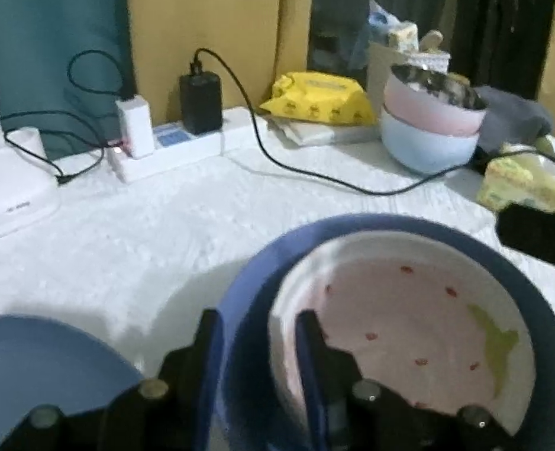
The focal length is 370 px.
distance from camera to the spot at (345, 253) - 0.176 metres
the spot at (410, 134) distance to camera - 0.352 metres
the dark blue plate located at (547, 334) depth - 0.138 metres
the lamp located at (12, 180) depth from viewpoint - 0.306 metres
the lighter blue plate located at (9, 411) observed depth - 0.152 metres
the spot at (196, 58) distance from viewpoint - 0.358 metres
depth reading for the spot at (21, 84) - 0.308 metres
